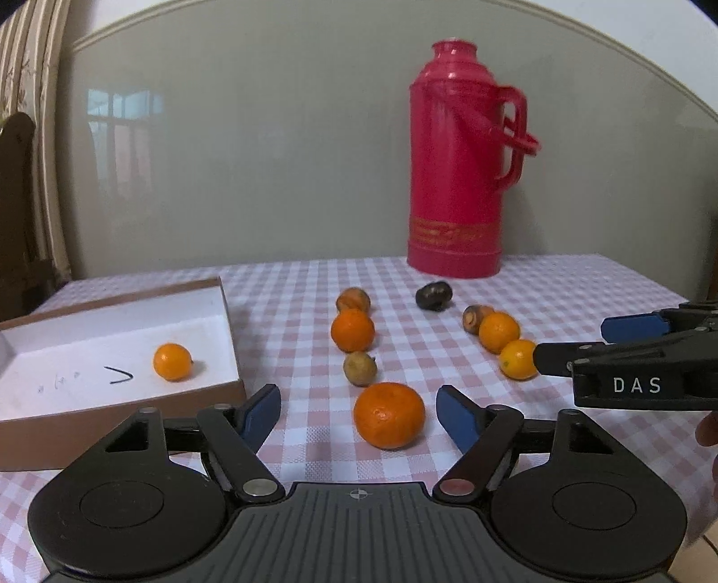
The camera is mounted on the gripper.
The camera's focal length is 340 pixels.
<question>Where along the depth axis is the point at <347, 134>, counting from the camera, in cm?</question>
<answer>~50.9 cm</answer>
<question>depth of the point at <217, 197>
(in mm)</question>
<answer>~531 mm</answer>
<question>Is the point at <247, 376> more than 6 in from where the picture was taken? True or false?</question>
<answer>True</answer>
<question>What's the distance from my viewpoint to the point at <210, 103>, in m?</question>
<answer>~0.461 m</answer>
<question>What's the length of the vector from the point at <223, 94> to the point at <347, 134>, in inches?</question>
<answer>~9.2 in</answer>
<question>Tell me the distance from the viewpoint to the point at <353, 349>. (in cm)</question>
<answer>~28.5 cm</answer>
